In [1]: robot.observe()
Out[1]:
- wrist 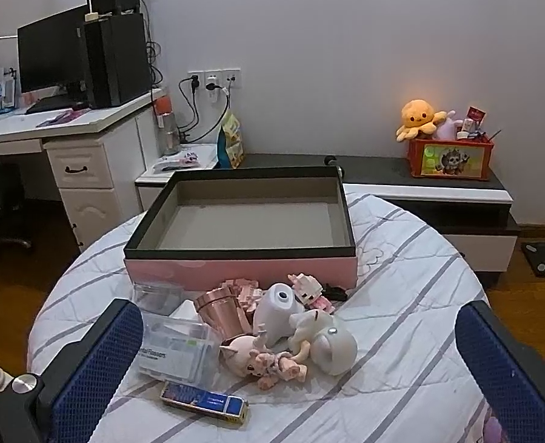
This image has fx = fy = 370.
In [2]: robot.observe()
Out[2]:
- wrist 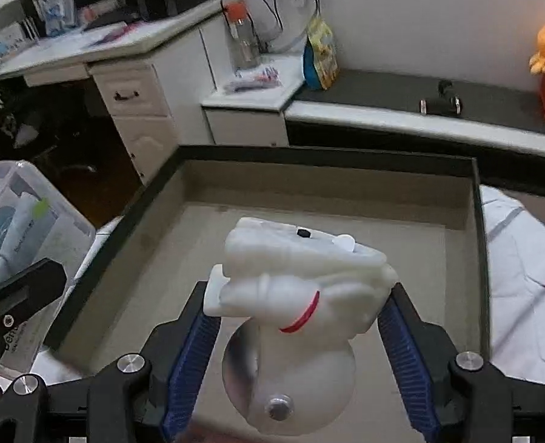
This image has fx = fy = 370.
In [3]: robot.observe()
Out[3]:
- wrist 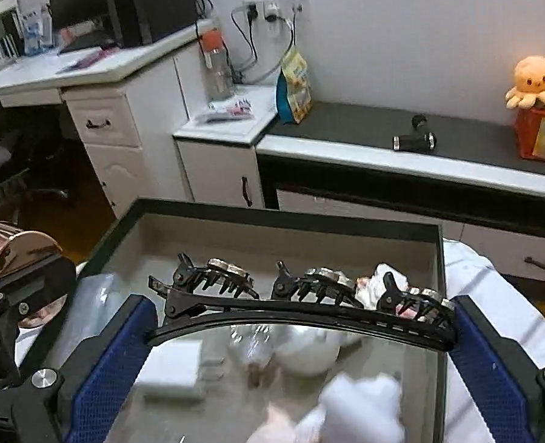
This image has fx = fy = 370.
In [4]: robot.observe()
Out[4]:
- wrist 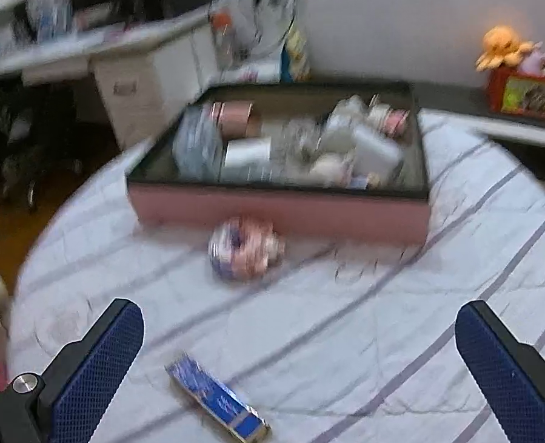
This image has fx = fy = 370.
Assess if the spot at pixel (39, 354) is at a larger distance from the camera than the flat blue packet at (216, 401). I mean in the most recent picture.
Yes.
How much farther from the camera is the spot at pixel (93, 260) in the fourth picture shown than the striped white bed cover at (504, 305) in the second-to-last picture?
2.9 inches.
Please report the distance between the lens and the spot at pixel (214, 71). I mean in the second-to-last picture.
49.3 inches.
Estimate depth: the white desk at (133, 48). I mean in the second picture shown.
36.9 inches.
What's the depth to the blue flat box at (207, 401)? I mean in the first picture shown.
11.7 inches.
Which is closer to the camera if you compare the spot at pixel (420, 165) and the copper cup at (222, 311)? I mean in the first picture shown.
The copper cup at (222, 311).
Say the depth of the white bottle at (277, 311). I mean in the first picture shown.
14.0 inches.
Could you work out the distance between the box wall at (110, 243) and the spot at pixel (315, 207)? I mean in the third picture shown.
35.1 inches.
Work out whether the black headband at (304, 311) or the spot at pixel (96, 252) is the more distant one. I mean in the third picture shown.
The spot at pixel (96, 252).
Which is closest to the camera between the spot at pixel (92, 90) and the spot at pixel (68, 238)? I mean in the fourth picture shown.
The spot at pixel (68, 238).
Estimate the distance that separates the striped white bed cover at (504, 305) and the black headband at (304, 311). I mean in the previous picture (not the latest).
9.7 inches.
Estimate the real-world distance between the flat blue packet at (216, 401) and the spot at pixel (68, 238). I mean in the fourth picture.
10.1 inches.
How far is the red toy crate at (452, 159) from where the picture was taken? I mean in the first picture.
51.2 inches.
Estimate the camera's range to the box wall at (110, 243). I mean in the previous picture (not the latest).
12.3 inches.
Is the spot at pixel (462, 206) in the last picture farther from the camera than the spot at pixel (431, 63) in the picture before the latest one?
No.
